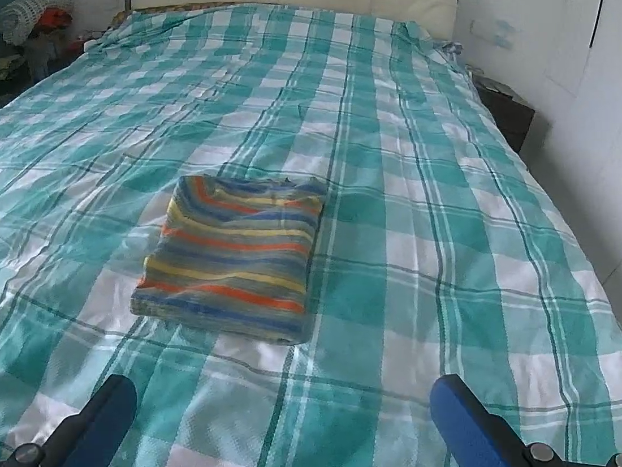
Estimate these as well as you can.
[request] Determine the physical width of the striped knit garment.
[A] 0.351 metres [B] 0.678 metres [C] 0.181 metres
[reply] C
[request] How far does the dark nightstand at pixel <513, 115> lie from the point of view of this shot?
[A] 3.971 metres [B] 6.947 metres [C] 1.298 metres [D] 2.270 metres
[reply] C
